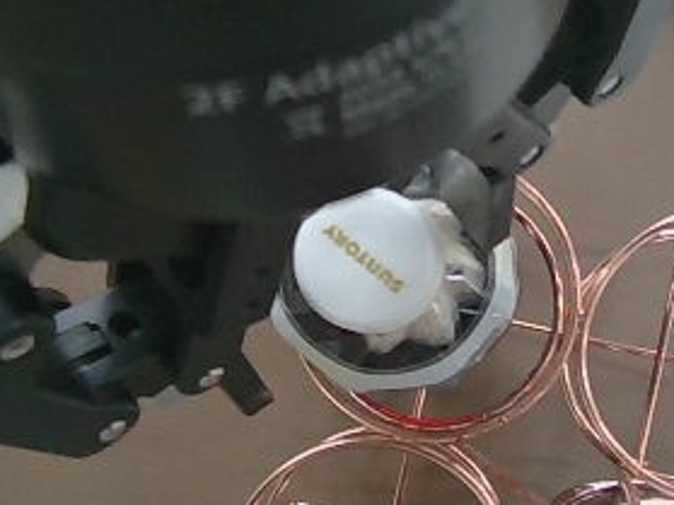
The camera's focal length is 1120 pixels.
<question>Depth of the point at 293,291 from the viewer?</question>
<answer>The camera is 26.2 centimeters from the point at 293,291.</answer>
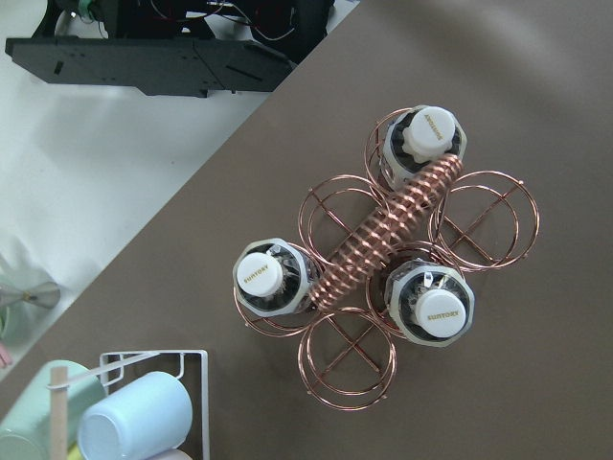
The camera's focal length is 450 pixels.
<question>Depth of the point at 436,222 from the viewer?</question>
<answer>The camera is 48.0 centimeters from the point at 436,222.</answer>
